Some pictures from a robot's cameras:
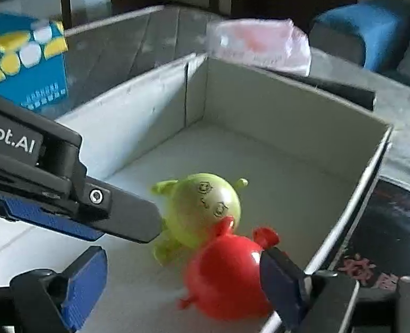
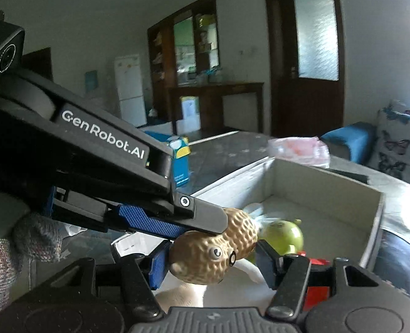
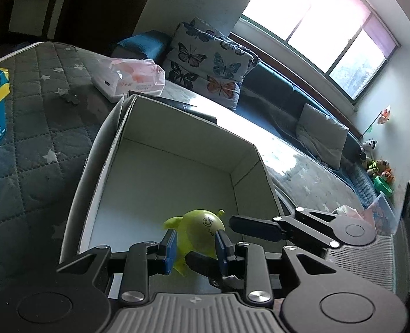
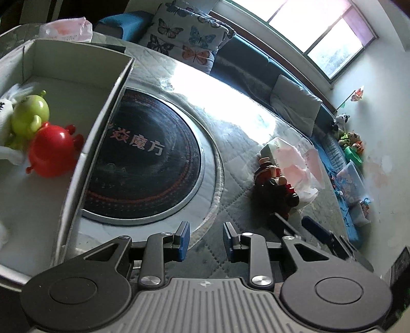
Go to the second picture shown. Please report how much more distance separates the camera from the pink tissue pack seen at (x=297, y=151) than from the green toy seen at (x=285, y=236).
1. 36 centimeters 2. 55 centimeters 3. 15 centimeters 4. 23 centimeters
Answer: 4. 23 centimeters
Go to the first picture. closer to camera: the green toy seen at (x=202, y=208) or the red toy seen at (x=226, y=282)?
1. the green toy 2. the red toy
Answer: 2. the red toy
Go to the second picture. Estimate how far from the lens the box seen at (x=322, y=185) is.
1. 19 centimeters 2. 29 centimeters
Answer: 2. 29 centimeters
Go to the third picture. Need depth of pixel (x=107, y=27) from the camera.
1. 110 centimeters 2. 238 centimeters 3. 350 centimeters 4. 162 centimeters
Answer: 4. 162 centimeters
